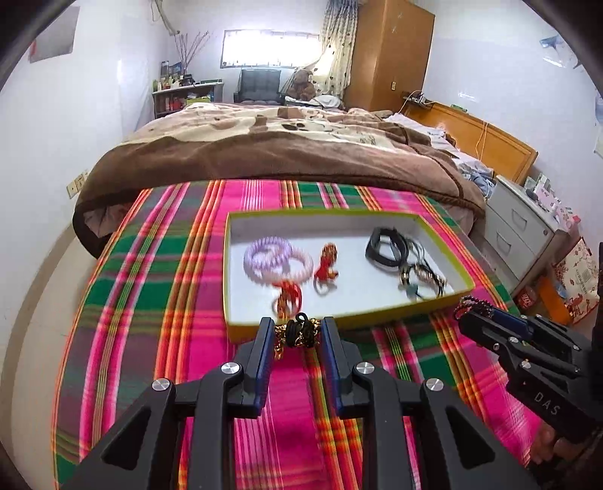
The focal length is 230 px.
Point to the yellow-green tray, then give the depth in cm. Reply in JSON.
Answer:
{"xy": [352, 300], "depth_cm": 22.9}

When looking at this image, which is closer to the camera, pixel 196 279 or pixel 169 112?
pixel 196 279

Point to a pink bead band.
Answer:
(301, 265)

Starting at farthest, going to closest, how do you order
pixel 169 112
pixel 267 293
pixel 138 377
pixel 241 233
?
pixel 169 112 → pixel 241 233 → pixel 267 293 → pixel 138 377

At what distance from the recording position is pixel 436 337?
0.674ft

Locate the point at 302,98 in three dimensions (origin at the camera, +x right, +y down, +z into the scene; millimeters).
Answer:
(44, -1840, 2112)

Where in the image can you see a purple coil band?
[266,254]

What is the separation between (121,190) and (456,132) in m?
2.067

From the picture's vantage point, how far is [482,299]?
9.78 inches

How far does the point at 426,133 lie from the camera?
1.318 metres

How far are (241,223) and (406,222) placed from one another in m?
0.240

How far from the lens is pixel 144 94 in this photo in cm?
145.1

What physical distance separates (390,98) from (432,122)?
0.511 meters

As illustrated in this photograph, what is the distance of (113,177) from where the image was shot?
514 mm

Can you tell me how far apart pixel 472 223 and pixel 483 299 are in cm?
84.6

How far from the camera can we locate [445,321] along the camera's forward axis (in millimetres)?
221

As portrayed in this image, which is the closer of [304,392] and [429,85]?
[304,392]

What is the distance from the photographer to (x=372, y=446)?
0.044m

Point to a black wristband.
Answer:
(382, 248)

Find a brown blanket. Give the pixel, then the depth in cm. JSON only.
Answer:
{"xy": [279, 150], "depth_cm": 69.0}

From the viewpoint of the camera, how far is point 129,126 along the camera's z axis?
1371mm

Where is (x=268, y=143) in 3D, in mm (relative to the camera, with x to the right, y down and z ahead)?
(-106, -416, 720)
